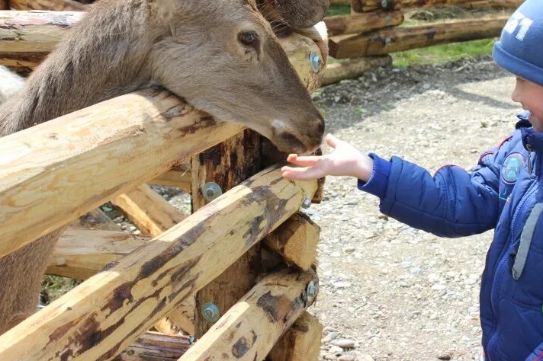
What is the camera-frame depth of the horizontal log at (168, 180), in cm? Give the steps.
Opposite edges: (149, 181), (190, 190)
Actual size across the view ~ 29.5 cm
Size in pixels = sqrt((190 - 149)**2 + (190 - 181)**2) = 42 px
Focal length ~ 780 px
Depth = focal length * actual size / size in pixels = 780 * 29.5 / 42 = 547.9 cm
